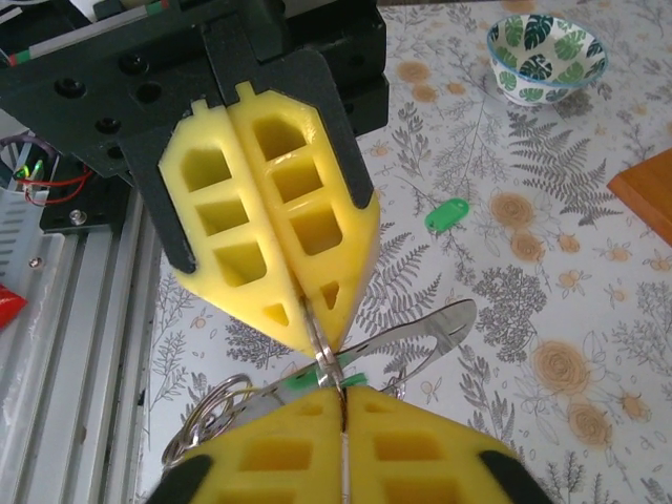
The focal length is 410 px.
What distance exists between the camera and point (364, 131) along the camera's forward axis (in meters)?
0.154

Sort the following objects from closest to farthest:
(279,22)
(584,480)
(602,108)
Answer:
1. (279,22)
2. (584,480)
3. (602,108)

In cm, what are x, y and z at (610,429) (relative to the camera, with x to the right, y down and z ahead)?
(19.2, 12.6, 28.6)

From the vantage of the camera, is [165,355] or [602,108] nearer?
[165,355]

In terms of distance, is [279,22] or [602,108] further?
[602,108]

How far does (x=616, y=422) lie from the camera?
288 mm

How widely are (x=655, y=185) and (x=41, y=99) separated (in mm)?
463

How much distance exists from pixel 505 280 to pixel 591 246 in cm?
9.2

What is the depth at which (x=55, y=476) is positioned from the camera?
0.268 meters

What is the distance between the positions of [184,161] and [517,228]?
1.123ft

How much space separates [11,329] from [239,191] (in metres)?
0.333

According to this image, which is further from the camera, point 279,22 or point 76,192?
point 76,192

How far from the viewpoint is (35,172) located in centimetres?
38.2

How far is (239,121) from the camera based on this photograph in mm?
94

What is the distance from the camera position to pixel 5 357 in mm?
307

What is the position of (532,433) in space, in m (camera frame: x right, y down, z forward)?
(0.136, 0.127, 0.285)

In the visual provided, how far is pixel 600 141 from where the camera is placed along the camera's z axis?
432mm

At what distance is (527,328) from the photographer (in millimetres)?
324

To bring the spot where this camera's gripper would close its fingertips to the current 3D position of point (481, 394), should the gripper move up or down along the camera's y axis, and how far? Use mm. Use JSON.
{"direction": "down", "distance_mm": 68}

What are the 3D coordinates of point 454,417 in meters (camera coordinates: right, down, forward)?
(0.082, 0.118, 0.289)

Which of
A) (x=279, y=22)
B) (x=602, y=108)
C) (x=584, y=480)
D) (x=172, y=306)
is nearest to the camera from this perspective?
(x=279, y=22)

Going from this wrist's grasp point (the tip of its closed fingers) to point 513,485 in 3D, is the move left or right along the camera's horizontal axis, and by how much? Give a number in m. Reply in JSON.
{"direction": "right", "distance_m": 0.023}

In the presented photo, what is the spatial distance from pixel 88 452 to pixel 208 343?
4.10 inches

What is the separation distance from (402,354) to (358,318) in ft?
0.143

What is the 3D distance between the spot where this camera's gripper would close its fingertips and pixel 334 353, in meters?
0.013

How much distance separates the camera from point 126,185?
38.2cm

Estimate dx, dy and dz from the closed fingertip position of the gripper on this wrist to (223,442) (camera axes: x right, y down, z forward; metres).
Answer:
(-0.021, -0.004, -0.025)
